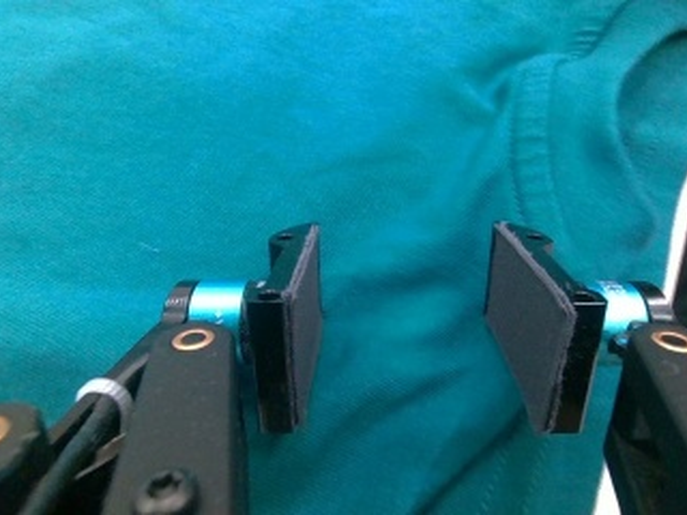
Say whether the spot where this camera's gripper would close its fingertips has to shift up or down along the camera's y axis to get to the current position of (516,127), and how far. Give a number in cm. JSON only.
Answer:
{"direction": "up", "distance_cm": 5.0}

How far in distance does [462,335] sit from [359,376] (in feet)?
0.105

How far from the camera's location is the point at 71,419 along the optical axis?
64mm

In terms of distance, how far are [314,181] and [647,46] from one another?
12.1cm

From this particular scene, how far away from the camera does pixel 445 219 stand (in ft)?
0.472

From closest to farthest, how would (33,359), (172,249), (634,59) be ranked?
(33,359), (172,249), (634,59)

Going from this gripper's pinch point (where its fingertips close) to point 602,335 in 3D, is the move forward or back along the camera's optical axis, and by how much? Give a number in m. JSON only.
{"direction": "back", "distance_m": 0.037}

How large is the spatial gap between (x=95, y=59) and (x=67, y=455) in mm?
115

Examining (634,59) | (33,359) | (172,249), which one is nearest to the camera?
(33,359)

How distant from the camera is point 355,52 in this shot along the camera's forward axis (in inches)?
6.06

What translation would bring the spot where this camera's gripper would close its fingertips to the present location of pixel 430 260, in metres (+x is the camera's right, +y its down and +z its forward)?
(0.011, -0.007, 0.026)

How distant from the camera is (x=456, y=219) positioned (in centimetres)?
14.4

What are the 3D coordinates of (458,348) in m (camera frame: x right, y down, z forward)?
(0.033, 0.026, 0.132)

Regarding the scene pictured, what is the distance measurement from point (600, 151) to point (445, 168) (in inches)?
1.85

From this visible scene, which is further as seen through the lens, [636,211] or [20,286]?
[636,211]

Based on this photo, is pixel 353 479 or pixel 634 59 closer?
pixel 353 479

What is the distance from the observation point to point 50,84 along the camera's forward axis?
5.10 inches

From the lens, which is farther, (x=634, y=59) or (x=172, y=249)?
(x=634, y=59)

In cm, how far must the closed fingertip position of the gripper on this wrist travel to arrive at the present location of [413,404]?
3.6

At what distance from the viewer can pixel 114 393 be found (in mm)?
69

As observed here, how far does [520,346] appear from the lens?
0.298 feet

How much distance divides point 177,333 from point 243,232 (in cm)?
6.2

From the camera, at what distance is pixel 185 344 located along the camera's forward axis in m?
0.072

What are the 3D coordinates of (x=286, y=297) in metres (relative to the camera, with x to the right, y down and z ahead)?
(-0.009, 0.007, 0.078)

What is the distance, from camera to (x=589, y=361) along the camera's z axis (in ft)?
0.243

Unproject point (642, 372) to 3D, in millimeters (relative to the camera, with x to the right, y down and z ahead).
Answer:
(42, 16, 63)

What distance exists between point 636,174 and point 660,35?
5.4cm
